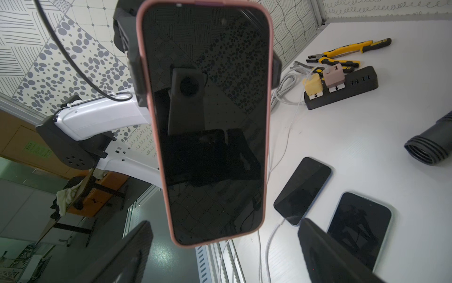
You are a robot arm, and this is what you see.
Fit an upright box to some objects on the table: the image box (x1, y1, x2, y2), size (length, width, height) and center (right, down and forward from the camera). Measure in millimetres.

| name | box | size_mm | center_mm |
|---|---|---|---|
| black power strip | [304, 66, 378, 110] | [157, 44, 34] | [303, -121, 428] |

